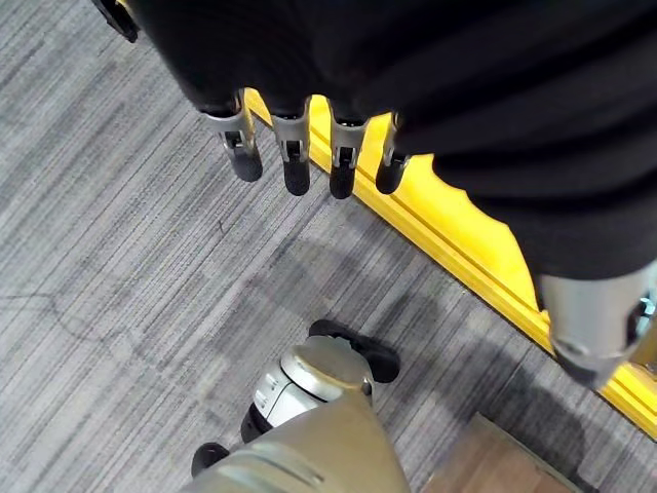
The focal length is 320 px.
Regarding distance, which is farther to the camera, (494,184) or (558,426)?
(558,426)

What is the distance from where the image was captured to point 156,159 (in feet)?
1.841

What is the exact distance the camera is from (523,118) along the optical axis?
0.058 m

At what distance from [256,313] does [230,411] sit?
17.7cm

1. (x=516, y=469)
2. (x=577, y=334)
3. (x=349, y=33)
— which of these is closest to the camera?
(x=349, y=33)

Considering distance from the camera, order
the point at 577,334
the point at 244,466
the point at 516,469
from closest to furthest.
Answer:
the point at 577,334
the point at 244,466
the point at 516,469

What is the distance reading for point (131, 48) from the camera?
557mm

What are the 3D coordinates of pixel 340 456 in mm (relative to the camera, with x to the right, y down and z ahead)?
(5, 114, 192)

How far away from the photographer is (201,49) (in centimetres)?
7.3

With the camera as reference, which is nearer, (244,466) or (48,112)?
(244,466)

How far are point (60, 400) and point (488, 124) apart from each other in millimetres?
740

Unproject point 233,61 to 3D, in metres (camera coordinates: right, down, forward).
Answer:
(-0.023, -0.047, 0.075)

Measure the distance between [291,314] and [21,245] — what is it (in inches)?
18.44

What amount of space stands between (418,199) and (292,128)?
0.950ft

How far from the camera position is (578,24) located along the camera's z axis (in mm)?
44

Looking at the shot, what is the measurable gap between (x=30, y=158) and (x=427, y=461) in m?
0.878

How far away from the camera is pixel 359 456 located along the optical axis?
0.203m

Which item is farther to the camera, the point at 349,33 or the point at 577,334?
the point at 577,334

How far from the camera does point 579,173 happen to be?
69mm

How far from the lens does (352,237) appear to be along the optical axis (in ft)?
1.928

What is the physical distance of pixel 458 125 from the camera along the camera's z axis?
0.210ft

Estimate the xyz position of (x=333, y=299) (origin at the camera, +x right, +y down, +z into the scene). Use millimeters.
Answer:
(1, 62, 585)

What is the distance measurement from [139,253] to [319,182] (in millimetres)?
338
